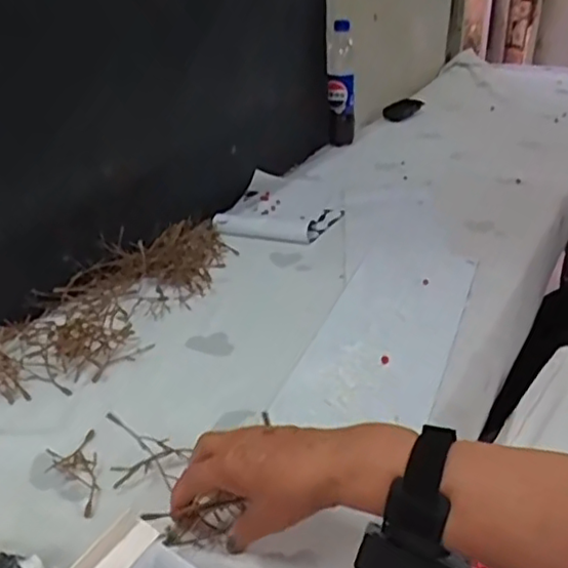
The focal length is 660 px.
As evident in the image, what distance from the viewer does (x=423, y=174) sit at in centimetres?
111.0

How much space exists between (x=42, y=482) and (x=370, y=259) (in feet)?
1.62

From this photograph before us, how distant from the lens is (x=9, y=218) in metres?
0.76

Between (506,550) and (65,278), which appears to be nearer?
(506,550)

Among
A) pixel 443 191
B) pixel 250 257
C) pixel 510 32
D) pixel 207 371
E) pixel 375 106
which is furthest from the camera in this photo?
pixel 510 32

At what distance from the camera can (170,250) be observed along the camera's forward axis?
814 millimetres

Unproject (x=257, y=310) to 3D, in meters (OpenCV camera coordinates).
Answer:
(-0.031, 0.031, 0.783)

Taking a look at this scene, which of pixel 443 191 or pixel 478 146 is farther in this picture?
pixel 478 146

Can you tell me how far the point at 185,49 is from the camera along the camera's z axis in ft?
3.08

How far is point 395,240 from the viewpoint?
915 mm

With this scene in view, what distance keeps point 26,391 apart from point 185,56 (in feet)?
1.76

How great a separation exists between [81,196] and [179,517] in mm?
486

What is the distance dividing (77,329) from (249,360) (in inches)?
7.28

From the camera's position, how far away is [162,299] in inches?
30.99

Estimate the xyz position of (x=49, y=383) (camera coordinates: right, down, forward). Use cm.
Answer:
(-23.0, 9.8, 64.9)

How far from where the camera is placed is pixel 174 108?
0.95m

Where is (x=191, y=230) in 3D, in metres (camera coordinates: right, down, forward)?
(-0.130, -0.075, 0.925)

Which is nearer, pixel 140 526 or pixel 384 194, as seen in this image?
pixel 140 526

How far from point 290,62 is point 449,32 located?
750mm

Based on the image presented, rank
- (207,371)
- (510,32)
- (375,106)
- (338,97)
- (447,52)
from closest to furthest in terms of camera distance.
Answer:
(207,371) → (338,97) → (375,106) → (447,52) → (510,32)

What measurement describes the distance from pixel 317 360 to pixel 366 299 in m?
0.14

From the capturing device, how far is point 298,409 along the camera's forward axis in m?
0.62

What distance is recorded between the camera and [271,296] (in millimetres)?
814
